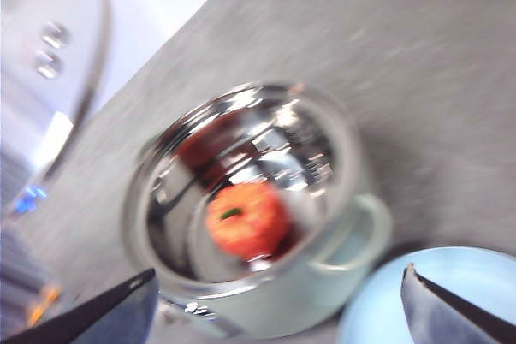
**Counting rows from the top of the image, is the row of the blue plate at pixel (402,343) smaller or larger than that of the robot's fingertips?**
Larger

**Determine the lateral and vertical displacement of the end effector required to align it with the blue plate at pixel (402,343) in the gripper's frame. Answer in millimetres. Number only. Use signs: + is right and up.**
(111, -173)

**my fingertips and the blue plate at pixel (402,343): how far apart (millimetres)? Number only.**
264

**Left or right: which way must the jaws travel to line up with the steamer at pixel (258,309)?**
left

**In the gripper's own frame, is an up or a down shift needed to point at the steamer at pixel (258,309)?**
down

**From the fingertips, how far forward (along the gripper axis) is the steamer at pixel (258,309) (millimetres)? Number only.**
145

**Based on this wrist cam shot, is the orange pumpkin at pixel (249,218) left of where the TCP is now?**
Yes

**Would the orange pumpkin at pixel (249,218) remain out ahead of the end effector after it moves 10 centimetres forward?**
Yes

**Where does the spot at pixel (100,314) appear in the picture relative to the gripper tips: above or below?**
Below

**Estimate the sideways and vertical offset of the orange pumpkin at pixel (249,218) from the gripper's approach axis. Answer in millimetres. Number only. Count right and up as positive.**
(-29, -71)

